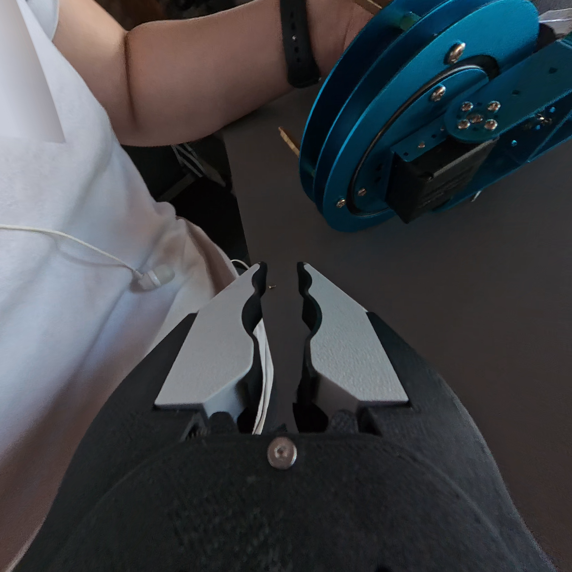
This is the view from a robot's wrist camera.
(1) Which of these is closer to the viewer: point (436, 200) or point (279, 357)?
Solution: point (436, 200)
(2) What distance separates point (339, 274) from the camera?
Solution: roughly 18.8 centimeters
(3) How far off is point (373, 425) from point (297, 300)?
Solution: roughly 13.0 centimeters
(4) Which is the more faraway one, point (297, 300) or point (373, 425)?
Solution: point (297, 300)
(5) If I drew a straight line from point (400, 176) to point (339, 274), how long would it be?
Solution: roughly 8.1 centimeters
